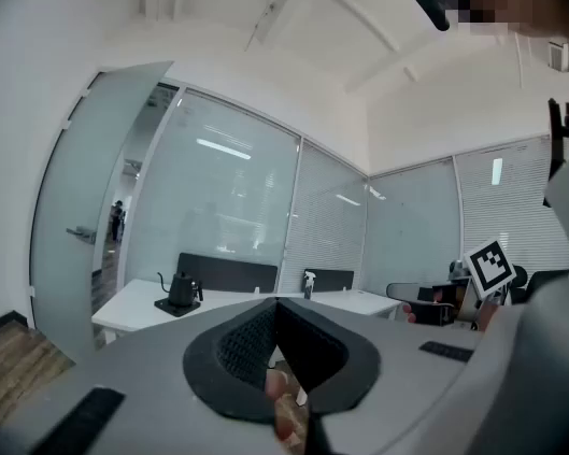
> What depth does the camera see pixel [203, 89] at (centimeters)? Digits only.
106.8
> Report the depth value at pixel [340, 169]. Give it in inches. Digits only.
76.6
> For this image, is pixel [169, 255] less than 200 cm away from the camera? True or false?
True
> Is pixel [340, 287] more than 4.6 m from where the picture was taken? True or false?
False
